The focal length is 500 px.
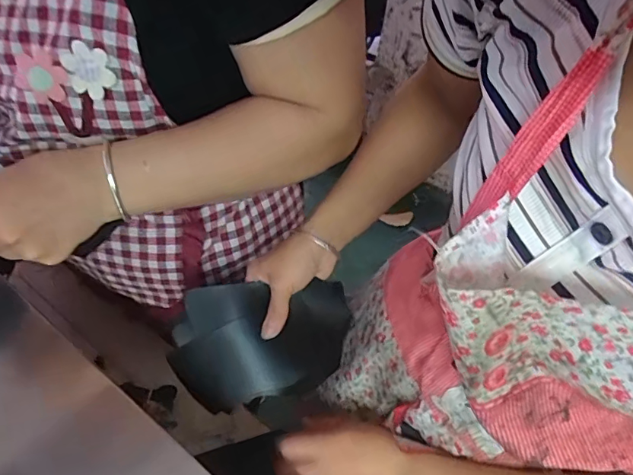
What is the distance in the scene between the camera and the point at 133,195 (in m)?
0.399

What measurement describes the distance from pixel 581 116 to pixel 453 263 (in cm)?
9.6

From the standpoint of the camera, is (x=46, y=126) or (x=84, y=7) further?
(x=46, y=126)

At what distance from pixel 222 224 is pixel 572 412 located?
1.243 ft

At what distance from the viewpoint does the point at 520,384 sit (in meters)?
0.307

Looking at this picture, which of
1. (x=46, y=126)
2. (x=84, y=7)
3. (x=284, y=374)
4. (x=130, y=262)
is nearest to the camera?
(x=84, y=7)

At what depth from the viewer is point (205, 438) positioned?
0.570 m

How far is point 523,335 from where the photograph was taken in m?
0.278

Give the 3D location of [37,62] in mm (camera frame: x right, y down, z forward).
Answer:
(-225, -141, 401)

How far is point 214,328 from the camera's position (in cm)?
47.6

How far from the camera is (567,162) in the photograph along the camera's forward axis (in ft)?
0.820

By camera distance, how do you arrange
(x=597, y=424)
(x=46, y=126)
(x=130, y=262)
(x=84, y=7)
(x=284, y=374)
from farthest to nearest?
(x=130, y=262), (x=284, y=374), (x=46, y=126), (x=84, y=7), (x=597, y=424)

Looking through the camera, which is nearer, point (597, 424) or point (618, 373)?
point (618, 373)

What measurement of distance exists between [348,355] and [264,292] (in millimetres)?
132

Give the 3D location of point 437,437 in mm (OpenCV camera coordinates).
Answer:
(108, 178, 442)

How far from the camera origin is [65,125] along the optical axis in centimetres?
43.2

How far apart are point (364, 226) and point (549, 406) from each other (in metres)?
0.247

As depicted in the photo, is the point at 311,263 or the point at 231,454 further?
the point at 231,454

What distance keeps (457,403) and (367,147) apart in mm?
248

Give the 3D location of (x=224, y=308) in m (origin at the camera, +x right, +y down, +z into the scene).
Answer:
(-0.089, 0.069, 0.481)

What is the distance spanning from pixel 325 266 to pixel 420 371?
0.442ft

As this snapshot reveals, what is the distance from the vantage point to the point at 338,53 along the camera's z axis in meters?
0.405

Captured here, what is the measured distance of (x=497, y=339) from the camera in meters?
0.274
